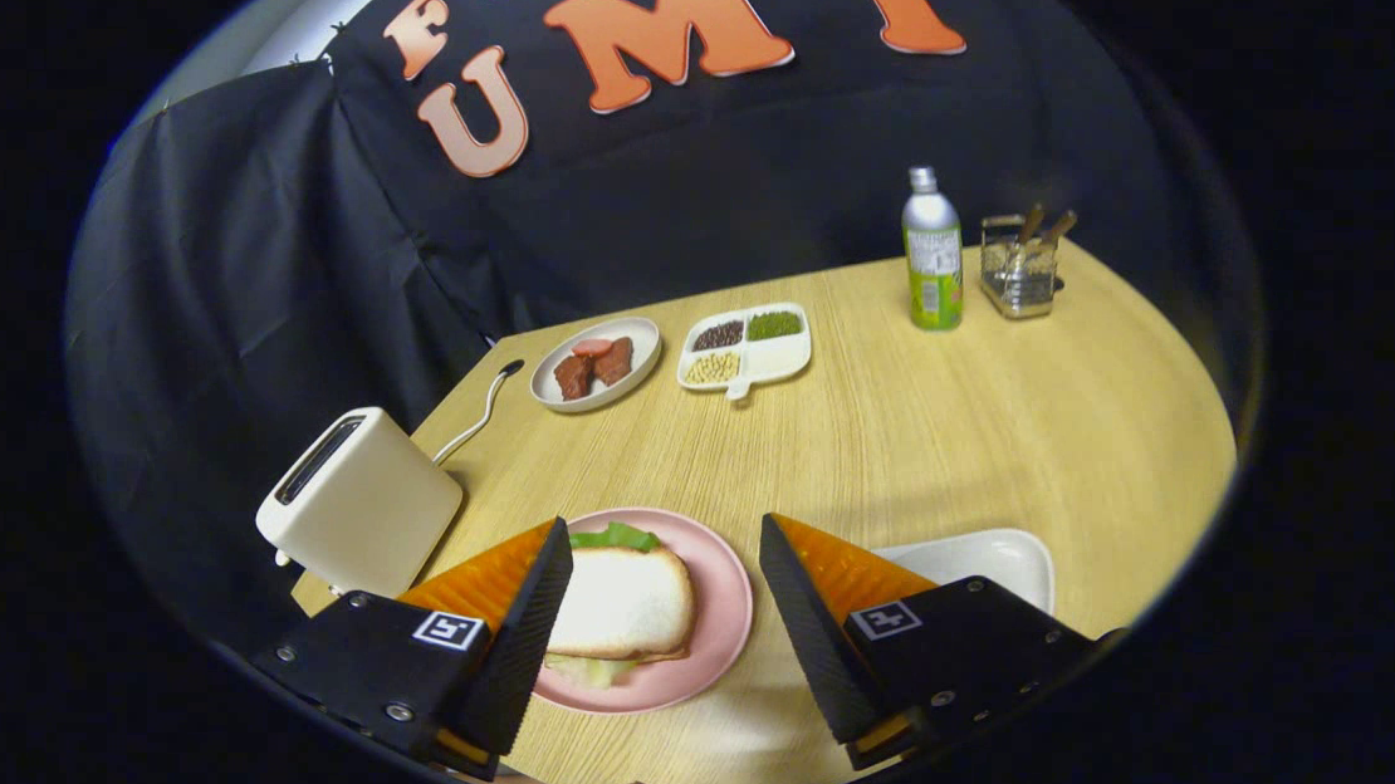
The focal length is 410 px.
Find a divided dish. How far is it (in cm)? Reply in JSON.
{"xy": [745, 346], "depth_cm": 49.0}
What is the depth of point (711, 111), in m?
0.552
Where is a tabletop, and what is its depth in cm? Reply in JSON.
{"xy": [951, 442], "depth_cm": 27.1}
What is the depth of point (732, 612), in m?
0.211
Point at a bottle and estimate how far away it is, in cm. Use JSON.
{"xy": [933, 253], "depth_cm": 32.8}
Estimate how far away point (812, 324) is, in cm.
50.5
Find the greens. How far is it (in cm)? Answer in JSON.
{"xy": [615, 537], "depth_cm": 28.5}
